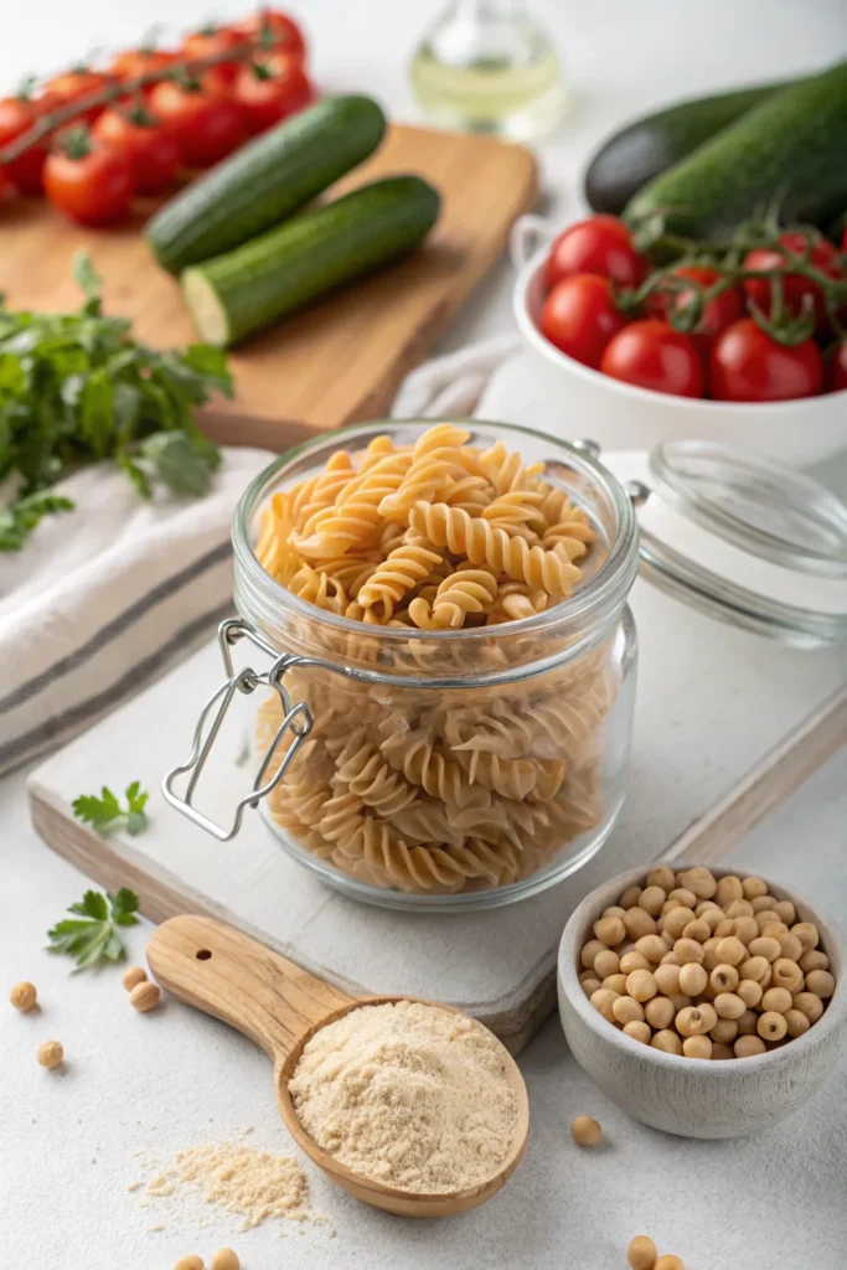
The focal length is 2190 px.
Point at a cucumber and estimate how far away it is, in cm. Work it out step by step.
Pixel: (309, 258)
Edge pixels: (192, 314), (435, 192)
Span in pixels = √((435 - 192)² + (314 - 192)²) = 272 px
Real span ≈ 10.9 cm
Distance = focal length × real span / span in pixels = 2190 × 10.9 / 272 = 87.8 cm
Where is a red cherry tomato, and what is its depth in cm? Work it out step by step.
Pixel: (762, 366)
Edge pixels: (709, 360), (822, 373)
Span in pixels = √((822 - 709)² + (373 - 360)²) = 114 px
Real span ≈ 3.8 cm
Distance = focal length × real span / span in pixels = 2190 × 3.8 / 114 = 73.0 cm
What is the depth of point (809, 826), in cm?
63.9
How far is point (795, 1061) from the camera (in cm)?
51.7
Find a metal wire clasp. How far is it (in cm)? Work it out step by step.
Pixel: (217, 714)
Edge pixels: (207, 831), (266, 643)
Span in pixels = √((266 - 207)² + (831 - 643)²) = 197 px
Real span ≈ 5.1 cm
Distance = focal length × real span / span in pixels = 2190 × 5.1 / 197 = 56.7 cm
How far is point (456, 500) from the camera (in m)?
0.573
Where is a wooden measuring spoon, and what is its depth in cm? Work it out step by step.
Pixel: (284, 1033)
Edge pixels: (163, 922), (483, 1201)
Span in pixels = √((483 - 163)² + (1201 - 922)²) = 425 px
Real span ≈ 10.9 cm
Distance = focal length × real span / span in pixels = 2190 × 10.9 / 425 = 56.2 cm
